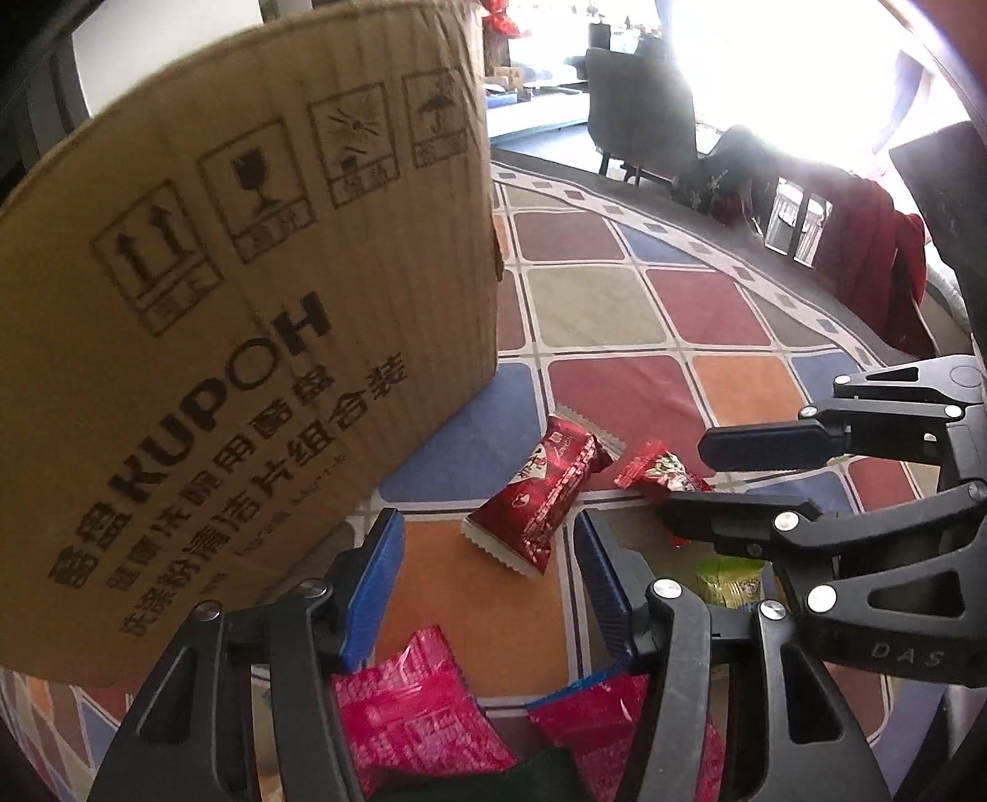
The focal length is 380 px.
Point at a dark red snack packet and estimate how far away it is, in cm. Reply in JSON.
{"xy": [516, 524], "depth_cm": 12.0}
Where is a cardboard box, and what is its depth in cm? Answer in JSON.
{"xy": [248, 277], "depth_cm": 5.7}
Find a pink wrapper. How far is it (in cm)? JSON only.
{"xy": [409, 711], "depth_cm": 8.3}
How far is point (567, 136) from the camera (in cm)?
225.2
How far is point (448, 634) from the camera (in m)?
0.116
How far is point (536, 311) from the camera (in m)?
0.194
